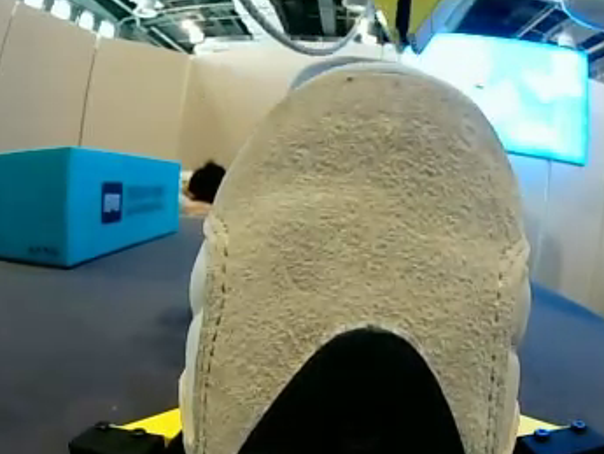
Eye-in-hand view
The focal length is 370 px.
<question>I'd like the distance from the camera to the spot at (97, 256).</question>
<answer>44.0 cm</answer>
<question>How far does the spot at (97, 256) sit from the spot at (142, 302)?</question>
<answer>19.7 cm</answer>
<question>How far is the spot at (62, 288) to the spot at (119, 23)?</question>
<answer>597.6 cm</answer>
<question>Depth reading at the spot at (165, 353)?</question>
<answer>20.9 cm</answer>
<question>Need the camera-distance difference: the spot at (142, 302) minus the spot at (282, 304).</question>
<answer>23.8 cm</answer>
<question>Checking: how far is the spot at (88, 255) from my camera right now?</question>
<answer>41.5 cm</answer>
